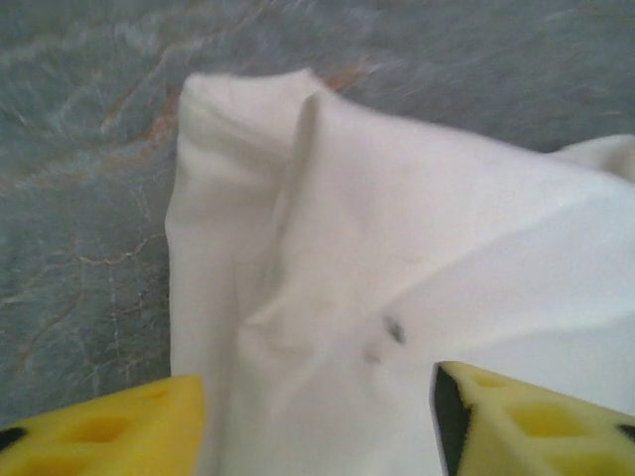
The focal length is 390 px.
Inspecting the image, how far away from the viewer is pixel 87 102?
12.1cm

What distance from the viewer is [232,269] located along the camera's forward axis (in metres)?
0.13

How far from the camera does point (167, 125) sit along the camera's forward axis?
0.13 meters

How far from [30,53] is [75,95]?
1.7cm

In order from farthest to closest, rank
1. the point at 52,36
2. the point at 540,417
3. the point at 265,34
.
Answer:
the point at 265,34, the point at 52,36, the point at 540,417

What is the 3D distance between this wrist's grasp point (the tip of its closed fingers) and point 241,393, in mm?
43

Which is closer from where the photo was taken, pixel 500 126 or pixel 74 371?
pixel 74 371

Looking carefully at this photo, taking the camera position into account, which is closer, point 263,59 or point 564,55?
point 263,59

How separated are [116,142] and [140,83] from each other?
2.1 centimetres

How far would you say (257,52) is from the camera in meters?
0.14

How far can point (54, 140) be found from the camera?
0.387 ft

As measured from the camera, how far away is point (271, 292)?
12.9cm

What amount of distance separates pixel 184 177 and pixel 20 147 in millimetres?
47

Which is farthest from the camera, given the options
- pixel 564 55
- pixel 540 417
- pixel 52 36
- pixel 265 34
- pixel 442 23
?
pixel 564 55

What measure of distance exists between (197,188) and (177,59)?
0.143ft

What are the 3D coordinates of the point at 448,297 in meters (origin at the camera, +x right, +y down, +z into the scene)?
(0.049, 0.021, 0.140)

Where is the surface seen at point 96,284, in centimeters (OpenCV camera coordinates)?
(-6.7, 1.4, 12.1)

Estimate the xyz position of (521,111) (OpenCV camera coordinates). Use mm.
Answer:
(95, -58, 176)

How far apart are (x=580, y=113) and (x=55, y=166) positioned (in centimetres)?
22.3

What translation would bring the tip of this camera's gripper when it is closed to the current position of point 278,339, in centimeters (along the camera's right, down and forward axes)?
(-1.2, -0.2, 3.4)

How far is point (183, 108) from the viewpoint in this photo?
130 mm

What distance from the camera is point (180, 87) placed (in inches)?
5.11

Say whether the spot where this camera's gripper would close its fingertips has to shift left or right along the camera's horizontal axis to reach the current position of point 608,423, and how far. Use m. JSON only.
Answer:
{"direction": "right", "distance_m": 0.046}

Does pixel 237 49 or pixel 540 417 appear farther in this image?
pixel 237 49

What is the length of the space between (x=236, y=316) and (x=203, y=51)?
0.298ft

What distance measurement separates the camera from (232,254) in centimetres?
13.4

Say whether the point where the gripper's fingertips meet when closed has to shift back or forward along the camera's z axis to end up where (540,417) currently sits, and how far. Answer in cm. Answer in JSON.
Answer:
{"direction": "back", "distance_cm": 2.3}
